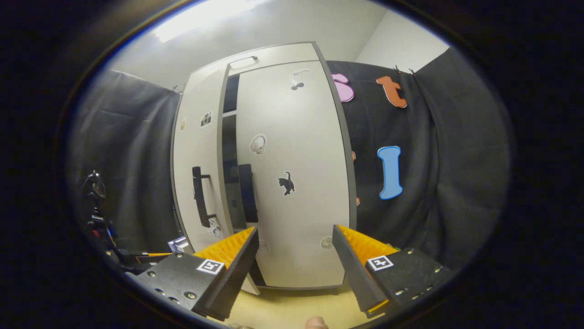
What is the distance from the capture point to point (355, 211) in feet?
0.98

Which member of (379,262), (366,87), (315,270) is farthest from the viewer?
(366,87)

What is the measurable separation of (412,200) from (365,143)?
0.49 meters

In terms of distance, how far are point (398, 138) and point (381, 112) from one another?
184 mm

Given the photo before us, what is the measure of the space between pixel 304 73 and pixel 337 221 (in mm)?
446

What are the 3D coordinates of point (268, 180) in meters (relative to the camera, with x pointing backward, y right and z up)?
(-0.322, -0.056, -0.031)

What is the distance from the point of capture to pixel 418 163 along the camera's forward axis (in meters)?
0.60

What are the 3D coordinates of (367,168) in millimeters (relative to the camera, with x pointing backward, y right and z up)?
(-668, 376, -2)

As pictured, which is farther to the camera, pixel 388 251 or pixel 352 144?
pixel 352 144

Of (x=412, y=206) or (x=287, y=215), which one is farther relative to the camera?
(x=412, y=206)

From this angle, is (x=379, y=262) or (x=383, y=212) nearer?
(x=379, y=262)

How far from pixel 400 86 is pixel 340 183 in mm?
887

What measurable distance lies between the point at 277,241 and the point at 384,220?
0.69 meters

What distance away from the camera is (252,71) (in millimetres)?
353

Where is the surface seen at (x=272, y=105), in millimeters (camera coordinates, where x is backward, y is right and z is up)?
(-333, -51, 176)

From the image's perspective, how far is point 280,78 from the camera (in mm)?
336

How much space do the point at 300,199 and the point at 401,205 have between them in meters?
0.72

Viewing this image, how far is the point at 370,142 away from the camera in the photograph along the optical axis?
652 millimetres

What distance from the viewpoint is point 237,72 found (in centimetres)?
35.5

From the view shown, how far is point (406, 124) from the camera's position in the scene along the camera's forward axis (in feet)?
1.97

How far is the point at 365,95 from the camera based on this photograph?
0.63 m

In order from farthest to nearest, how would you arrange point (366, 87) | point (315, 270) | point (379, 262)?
point (366, 87) > point (315, 270) > point (379, 262)

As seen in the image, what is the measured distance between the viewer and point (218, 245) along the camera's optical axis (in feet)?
0.32
